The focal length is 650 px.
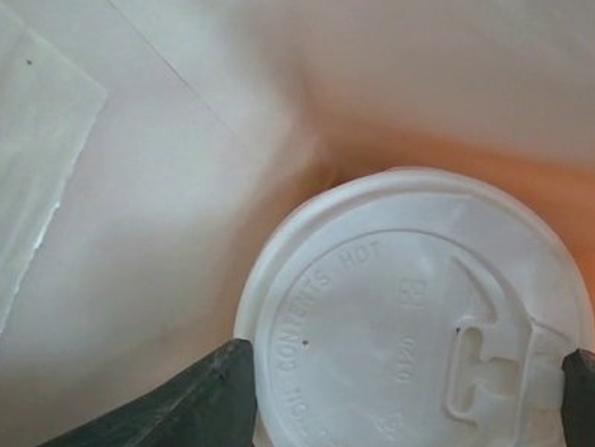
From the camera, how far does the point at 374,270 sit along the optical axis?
14.6cm

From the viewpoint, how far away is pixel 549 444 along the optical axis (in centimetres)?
13.4

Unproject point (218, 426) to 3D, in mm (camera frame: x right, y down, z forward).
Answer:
(-14, 37, 120)

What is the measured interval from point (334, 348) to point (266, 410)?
0.02 metres

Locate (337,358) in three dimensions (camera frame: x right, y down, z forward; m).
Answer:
(0.009, 0.030, 0.144)

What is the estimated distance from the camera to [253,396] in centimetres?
14.3

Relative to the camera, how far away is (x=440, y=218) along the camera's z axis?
5.73 inches

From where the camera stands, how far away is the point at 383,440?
14.2cm

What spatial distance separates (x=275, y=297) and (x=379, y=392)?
0.103ft

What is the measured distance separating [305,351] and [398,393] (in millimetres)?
23

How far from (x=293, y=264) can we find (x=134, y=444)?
64 millimetres

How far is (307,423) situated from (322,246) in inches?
1.56

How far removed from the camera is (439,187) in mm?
146

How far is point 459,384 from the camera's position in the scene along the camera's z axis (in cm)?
14.0

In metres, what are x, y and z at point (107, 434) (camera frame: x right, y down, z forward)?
(-0.026, 0.030, 0.095)

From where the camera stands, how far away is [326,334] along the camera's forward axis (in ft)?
0.48

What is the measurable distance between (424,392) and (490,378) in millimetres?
15

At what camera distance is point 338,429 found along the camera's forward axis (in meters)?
0.14
